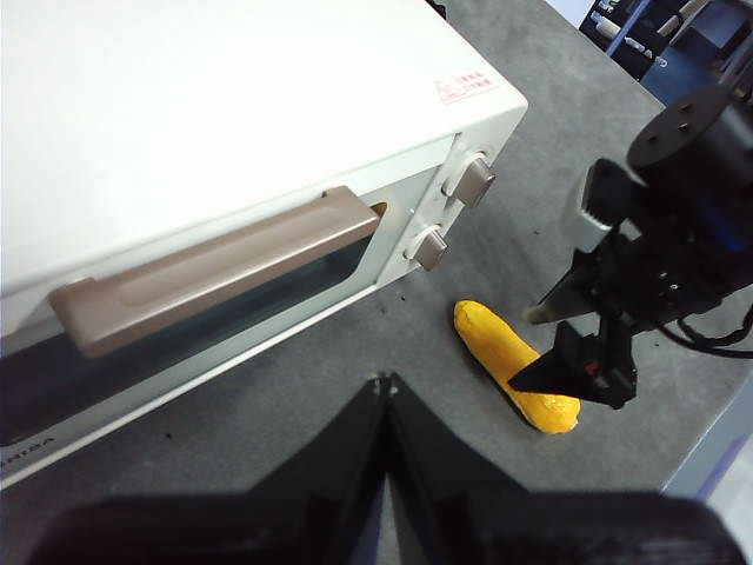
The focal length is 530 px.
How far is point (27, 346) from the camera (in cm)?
20.9
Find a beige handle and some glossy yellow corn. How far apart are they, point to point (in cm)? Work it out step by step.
Beige handle: pixel (111, 312), depth ≈ 18.8 cm
Glossy yellow corn: pixel (492, 341), depth ≈ 44.5 cm
Offset across the image ≈ 18.9 cm
Depth offset = 44.5 - 18.8 = 25.7 cm
Distance = sqrt(offset across the image^2 + depth offset^2) = sqrt(18.9^2 + 25.7^2) = 31.9 cm
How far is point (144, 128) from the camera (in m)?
0.224
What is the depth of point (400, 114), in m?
0.283
